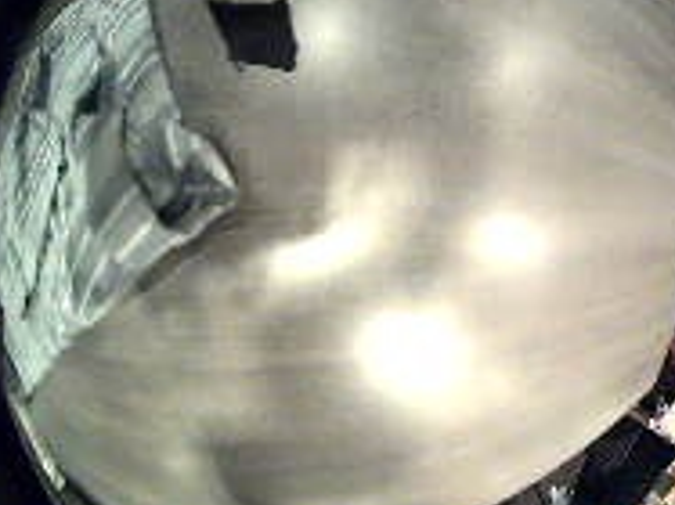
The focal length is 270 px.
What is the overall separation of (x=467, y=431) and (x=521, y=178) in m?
0.23

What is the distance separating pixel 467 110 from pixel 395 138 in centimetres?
5.3

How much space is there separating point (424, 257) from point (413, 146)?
7.1 cm

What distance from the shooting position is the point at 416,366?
0.19 m

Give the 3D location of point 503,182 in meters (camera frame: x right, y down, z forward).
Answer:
(0.109, -0.050, 0.157)

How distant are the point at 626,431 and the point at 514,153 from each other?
7.367ft

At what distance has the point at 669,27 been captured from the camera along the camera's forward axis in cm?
9.2

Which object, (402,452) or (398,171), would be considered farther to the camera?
(402,452)

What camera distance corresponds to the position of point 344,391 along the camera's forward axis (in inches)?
7.52

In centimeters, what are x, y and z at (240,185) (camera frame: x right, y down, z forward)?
(-5.8, -3.7, 16.3)

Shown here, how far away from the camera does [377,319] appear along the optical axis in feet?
0.58

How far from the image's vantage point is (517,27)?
131mm

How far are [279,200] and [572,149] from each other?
0.22 metres

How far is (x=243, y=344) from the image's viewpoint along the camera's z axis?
18.3 centimetres

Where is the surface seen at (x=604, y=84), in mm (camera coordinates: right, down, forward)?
(218, -159, 132)

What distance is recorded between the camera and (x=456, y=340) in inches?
7.19

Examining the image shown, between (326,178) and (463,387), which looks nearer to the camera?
(326,178)

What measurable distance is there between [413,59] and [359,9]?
4.9cm

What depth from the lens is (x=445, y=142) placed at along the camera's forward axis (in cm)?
15.3

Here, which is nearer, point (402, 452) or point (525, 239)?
point (525, 239)

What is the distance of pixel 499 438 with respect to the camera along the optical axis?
209 millimetres
